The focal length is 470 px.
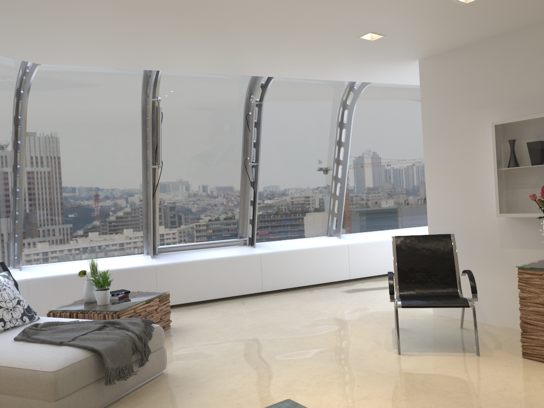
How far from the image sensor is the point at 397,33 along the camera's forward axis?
14.5 ft

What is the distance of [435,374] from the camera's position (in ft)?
11.9

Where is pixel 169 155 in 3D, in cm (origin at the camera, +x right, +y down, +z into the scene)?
(-144, -67, 659)

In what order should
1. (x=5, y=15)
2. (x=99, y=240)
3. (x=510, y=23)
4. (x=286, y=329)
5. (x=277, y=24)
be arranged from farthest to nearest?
(x=99, y=240)
(x=286, y=329)
(x=510, y=23)
(x=277, y=24)
(x=5, y=15)

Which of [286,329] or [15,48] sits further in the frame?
[286,329]

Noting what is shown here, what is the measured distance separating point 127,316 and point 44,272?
1.90 metres

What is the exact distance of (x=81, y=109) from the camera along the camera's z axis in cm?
598

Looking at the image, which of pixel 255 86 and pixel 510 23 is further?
pixel 255 86

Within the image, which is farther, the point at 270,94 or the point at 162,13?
the point at 270,94

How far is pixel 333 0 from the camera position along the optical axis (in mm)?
3593

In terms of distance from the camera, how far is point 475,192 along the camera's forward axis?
491cm

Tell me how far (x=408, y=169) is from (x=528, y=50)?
161 inches

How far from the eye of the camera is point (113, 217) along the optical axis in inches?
256

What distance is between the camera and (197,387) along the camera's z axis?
3.64 m

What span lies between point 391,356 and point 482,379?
0.80m

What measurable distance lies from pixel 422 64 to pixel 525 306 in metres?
2.88

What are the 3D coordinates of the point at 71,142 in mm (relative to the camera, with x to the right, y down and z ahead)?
(-2563, -786, 6037)

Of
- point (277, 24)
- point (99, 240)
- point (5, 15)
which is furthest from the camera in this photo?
point (99, 240)

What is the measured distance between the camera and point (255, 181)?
22.9 feet

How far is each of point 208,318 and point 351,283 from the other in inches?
105

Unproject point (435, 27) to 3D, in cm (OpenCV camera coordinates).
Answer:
(150, -162, 432)

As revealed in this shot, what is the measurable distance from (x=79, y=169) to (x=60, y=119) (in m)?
0.66

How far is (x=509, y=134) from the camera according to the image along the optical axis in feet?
14.5
